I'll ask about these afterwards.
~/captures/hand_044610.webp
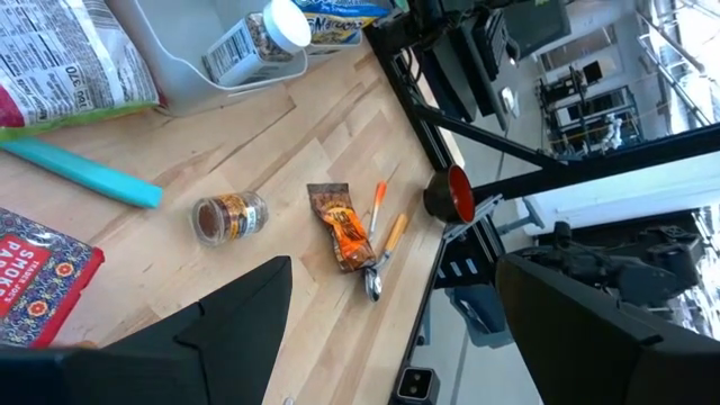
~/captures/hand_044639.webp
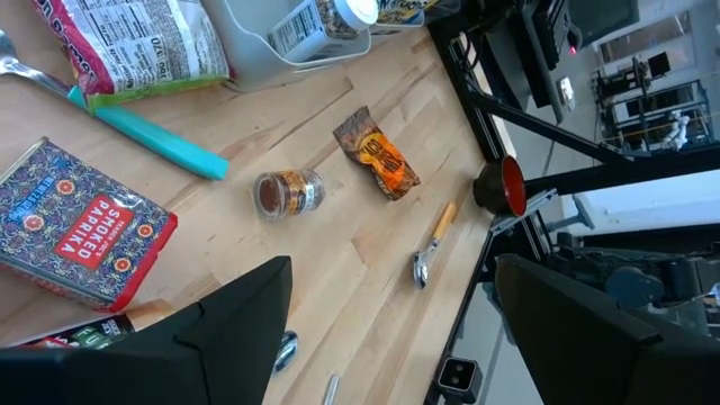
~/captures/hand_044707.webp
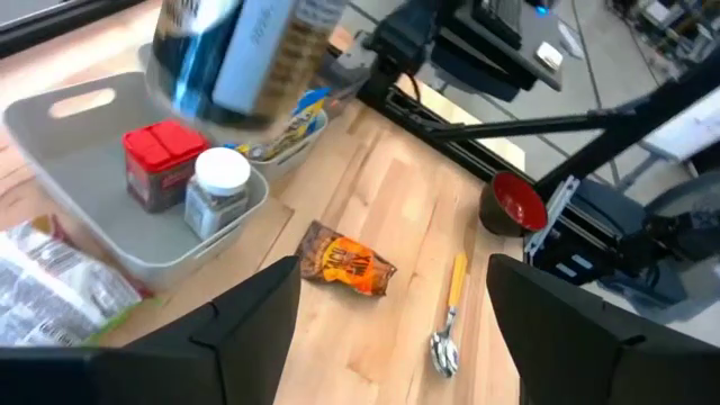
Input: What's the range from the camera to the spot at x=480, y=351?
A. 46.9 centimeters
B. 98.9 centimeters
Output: A.
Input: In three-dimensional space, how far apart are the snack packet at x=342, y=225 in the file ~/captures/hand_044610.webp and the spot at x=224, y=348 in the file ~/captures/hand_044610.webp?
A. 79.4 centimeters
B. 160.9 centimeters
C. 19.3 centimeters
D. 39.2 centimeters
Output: D.
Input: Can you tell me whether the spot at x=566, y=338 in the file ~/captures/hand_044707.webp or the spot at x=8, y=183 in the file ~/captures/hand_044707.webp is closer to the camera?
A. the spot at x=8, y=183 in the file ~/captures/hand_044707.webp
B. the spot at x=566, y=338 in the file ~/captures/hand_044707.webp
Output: B.
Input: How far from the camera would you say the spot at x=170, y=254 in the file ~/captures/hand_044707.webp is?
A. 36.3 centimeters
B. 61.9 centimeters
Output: A.
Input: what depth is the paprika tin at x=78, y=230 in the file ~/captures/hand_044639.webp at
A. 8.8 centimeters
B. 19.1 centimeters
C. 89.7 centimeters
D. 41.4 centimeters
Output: B.
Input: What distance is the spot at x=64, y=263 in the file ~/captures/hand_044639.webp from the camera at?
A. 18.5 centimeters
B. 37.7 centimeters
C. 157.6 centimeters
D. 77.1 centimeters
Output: A.
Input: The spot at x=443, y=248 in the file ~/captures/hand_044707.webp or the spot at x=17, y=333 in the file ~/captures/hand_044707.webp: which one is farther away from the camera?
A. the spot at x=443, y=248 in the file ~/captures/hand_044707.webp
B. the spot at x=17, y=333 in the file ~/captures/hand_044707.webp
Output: A.
